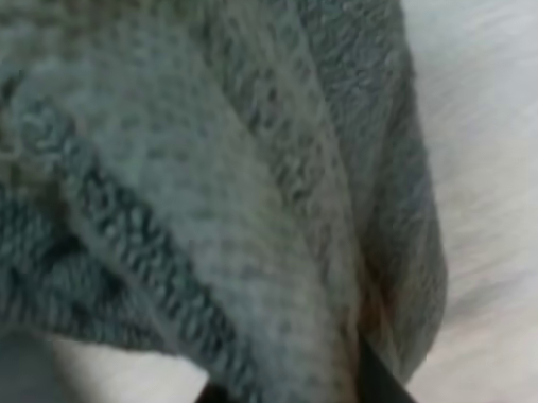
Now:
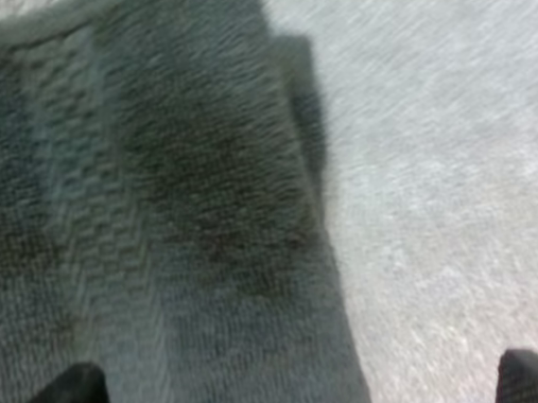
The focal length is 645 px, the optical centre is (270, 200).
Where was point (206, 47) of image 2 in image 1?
out of view
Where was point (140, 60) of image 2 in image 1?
out of view
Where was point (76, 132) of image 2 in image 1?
out of view
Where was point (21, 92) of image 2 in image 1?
out of view
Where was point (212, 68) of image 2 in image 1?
out of view
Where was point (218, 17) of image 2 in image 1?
out of view
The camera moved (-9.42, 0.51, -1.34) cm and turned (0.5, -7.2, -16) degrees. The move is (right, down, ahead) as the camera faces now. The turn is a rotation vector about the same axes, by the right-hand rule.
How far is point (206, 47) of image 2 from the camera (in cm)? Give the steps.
Match in image 1: out of view, so can't triangulate
Depth by eye ≈ 12.8 cm
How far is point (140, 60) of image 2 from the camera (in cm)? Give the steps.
Match in image 1: out of view, so can't triangulate
Depth by eye ≈ 12.7 cm
